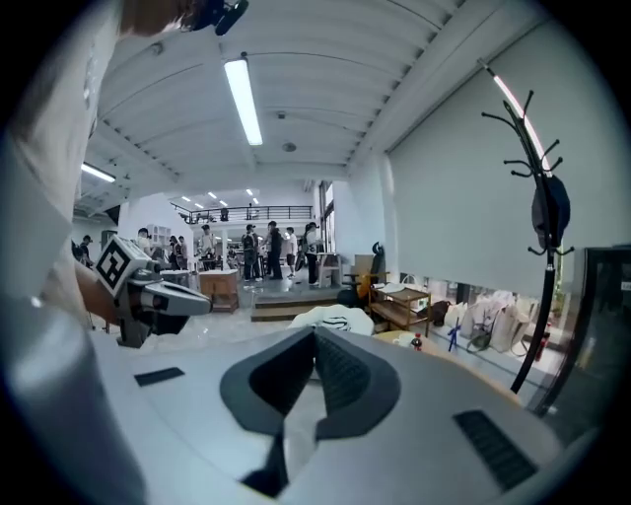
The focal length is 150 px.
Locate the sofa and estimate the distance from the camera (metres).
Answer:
[331, 318], 1.571 metres

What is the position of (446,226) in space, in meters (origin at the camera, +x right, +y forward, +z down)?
(1.261, 1.185, -0.275)

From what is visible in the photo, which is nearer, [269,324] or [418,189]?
[418,189]

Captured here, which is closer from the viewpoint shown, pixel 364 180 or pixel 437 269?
pixel 437 269

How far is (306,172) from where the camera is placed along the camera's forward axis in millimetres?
2836

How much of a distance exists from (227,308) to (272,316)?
937 mm

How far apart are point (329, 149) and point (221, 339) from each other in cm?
344.5

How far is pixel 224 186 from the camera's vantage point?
2.641 metres

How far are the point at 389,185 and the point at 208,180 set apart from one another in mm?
3446

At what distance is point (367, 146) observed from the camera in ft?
6.563

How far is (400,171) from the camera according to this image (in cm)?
172.9

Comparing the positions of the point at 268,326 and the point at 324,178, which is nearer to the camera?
the point at 268,326

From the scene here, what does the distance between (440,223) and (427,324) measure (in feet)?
3.236

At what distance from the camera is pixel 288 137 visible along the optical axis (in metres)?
1.995

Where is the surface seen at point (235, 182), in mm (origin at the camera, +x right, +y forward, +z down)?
(-1704, 2656, -1468)

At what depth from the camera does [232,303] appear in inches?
96.62

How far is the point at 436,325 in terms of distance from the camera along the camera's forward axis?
1.052m

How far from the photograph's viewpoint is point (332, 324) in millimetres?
1503
